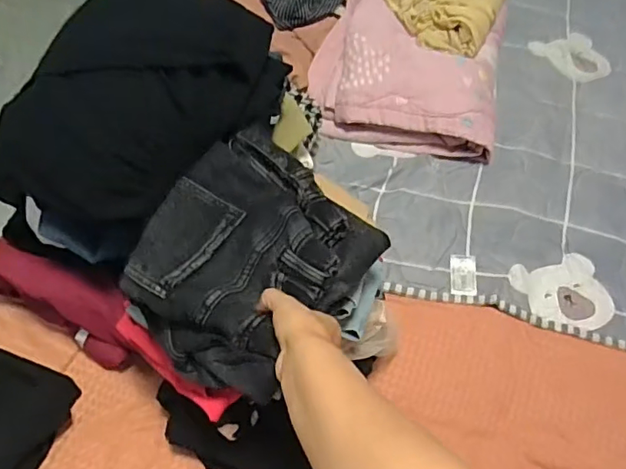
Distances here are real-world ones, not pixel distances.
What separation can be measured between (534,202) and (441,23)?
38.7cm

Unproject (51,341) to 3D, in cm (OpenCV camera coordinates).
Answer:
(-39.6, 16.2, 82.4)

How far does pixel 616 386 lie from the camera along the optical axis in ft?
2.528

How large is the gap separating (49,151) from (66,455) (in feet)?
1.357

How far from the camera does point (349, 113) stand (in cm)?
100.1

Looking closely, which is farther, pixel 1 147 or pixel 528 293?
pixel 528 293

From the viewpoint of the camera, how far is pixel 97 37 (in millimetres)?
657

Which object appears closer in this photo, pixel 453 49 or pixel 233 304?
pixel 233 304

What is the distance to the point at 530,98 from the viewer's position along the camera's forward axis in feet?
3.703

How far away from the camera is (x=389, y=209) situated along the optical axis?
94.7 cm

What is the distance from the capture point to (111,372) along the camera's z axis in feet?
2.605

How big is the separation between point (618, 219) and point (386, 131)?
1.479 ft

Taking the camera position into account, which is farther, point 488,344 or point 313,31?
point 313,31

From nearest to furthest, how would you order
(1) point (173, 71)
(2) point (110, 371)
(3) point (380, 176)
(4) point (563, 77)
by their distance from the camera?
(1) point (173, 71) → (2) point (110, 371) → (3) point (380, 176) → (4) point (563, 77)

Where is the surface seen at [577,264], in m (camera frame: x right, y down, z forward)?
(0.442, 0.050, 0.896)

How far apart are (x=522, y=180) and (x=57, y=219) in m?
0.783

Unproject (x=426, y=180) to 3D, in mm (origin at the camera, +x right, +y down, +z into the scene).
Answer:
(207, -99, 977)

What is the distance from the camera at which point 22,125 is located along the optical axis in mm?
639

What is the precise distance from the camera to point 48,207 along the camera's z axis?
0.671 m

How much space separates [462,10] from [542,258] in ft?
1.626

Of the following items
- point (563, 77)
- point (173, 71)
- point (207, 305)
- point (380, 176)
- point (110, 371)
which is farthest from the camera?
point (563, 77)

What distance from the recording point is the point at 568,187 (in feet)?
3.278

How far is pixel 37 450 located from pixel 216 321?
37.0 centimetres
